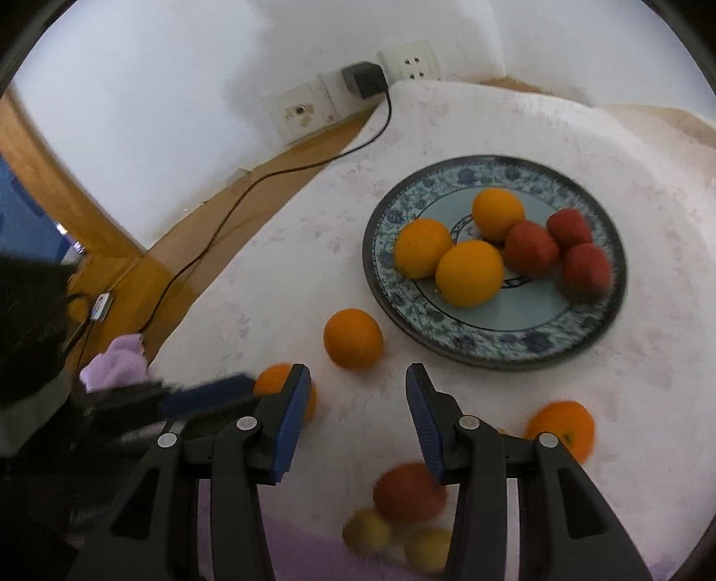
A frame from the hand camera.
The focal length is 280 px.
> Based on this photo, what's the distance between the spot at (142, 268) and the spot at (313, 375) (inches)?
16.5 in
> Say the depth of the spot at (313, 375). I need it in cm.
16.3 cm
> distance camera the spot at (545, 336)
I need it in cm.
11.8 cm
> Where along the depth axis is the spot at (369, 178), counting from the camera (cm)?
24.9 cm
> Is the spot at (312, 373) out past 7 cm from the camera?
yep
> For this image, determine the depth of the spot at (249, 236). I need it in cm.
27.2 cm
